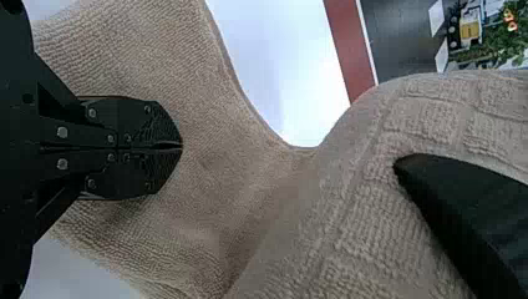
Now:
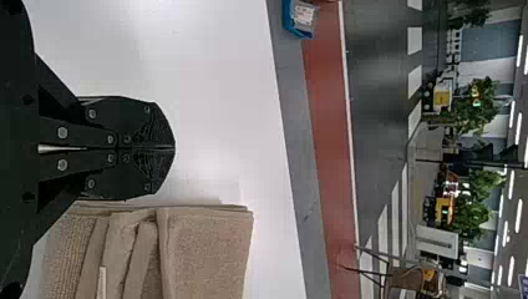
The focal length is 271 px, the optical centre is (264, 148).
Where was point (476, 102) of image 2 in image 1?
[511, 26]
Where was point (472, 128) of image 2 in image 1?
[510, 57]
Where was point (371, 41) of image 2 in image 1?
out of view
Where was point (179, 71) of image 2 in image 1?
out of view
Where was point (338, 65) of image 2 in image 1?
[352, 6]
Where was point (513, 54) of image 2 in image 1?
out of view
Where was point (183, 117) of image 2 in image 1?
out of view
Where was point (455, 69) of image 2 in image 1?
out of view
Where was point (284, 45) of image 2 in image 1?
out of view
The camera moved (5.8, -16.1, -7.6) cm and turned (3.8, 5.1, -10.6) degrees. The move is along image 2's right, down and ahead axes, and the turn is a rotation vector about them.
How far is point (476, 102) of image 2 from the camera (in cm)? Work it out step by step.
Same point in image 1: (511, 26)
Lens distortion: small
Corrected for the turn = (511, 26) rotated by (-3.8, -5.1, 10.6) degrees = (480, 95)
Disparity in y = 95 - 102 = -7 px, too small to triangulate
Depth: about 759.9 cm
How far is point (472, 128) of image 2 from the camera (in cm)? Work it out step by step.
Same point in image 1: (510, 57)
Lens distortion: small
Corrected for the turn = (510, 57) rotated by (-3.8, -5.1, 10.6) degrees = (476, 123)
Disparity in y = 123 - 128 = -5 px, too small to triangulate
Depth: about 748.8 cm
